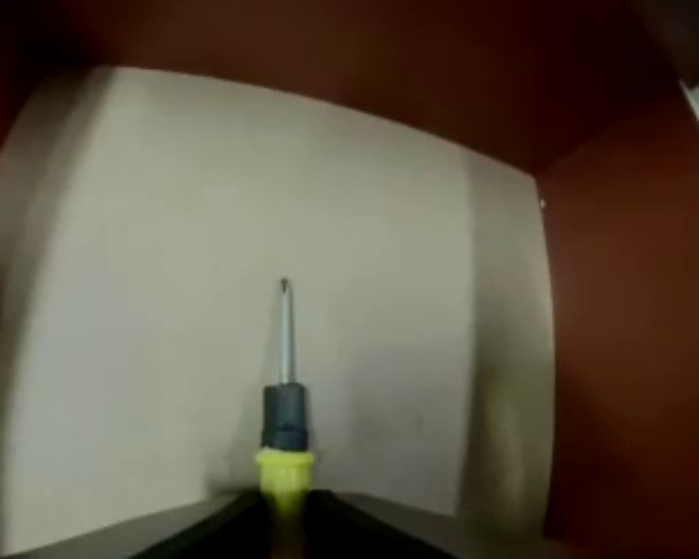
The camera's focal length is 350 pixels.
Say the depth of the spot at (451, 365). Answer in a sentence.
The image puts the spot at (451, 365) at a depth of 5.5 inches.
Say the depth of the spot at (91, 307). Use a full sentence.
The distance from the camera to the spot at (91, 307) comes out to 3.8 inches.
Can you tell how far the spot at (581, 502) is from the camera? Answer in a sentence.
The distance between the lens and the spot at (581, 502) is 5.2 inches.
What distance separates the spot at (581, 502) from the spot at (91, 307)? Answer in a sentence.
The real-world distance between the spot at (581, 502) and the spot at (91, 307) is approximately 8.6 inches.
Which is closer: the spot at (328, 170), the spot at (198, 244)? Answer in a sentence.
The spot at (328, 170) and the spot at (198, 244) differ in depth, and the closer of them is the spot at (198, 244).
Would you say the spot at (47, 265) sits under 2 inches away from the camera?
no
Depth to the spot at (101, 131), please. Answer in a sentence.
Looking through the camera, the spot at (101, 131) is about 4.4 inches away.
